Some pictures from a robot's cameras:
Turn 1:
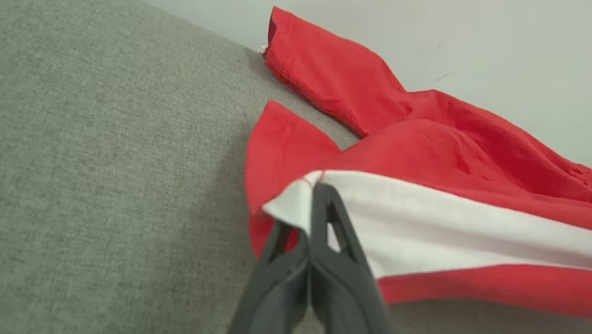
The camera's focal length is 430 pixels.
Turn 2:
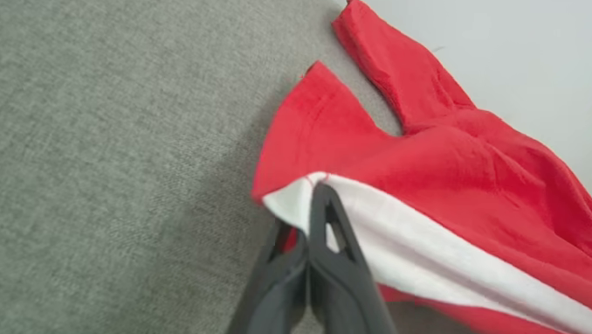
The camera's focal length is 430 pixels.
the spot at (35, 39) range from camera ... 13 cm
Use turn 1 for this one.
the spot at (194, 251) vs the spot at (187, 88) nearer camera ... The spot at (194, 251)
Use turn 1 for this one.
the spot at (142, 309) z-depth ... 11 cm
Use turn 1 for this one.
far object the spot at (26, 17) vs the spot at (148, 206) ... The spot at (26, 17)
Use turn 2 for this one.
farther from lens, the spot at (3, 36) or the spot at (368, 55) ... The spot at (368, 55)
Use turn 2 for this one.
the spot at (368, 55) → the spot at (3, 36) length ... 21 cm
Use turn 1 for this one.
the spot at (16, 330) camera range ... 9 cm
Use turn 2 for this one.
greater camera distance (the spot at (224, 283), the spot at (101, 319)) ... The spot at (224, 283)
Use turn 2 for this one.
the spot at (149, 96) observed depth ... 15 cm
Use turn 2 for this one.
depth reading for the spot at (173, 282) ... 12 cm
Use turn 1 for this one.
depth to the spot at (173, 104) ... 19 cm
